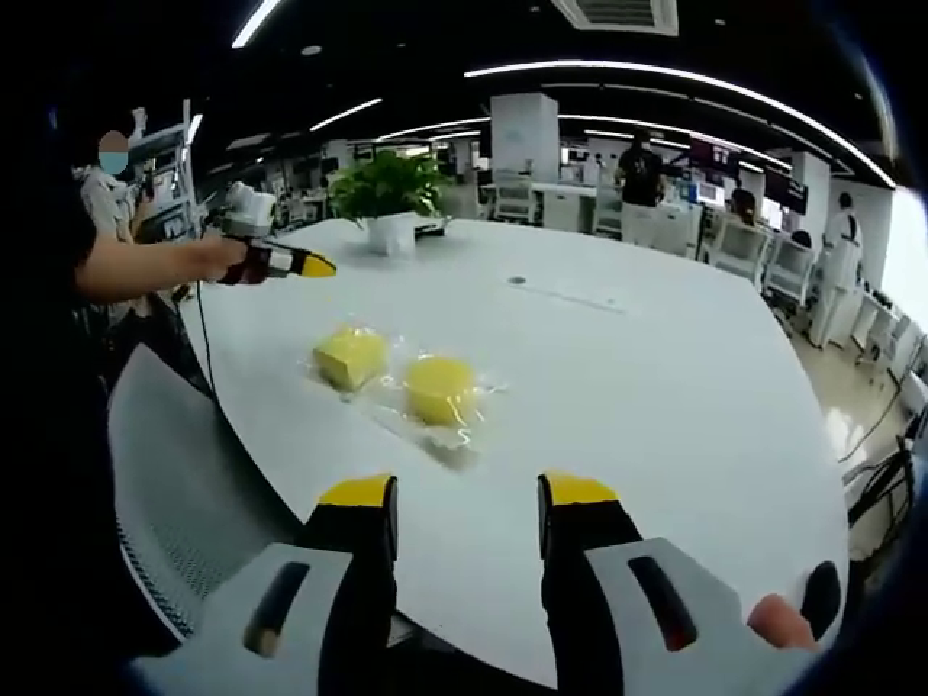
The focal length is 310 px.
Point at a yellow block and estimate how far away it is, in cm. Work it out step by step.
Location: (440, 383)
Opposite edges: (408, 391), (474, 391)
Size in pixels = 474 - 408 = 66 px
Real size ≈ 7.2 cm
Depth = focal length · real size / size in pixels = 310 · 7.2 / 66 = 33.8 cm
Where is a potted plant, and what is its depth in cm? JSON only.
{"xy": [379, 195], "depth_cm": 73.4}
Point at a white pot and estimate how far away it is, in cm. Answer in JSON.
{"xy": [392, 232], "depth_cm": 84.4}
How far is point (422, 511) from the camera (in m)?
0.239
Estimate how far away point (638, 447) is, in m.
0.276
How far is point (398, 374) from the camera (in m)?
0.405
